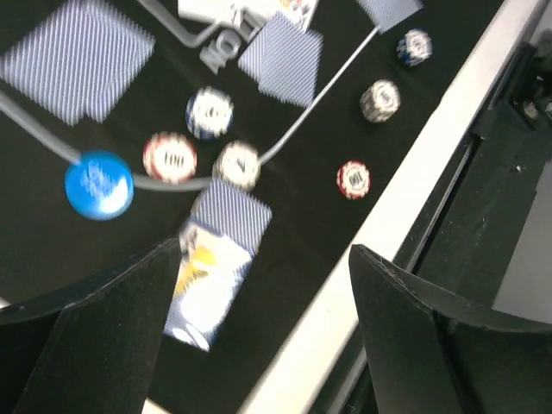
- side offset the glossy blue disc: 5.4 in left
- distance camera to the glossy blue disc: 10.6 in
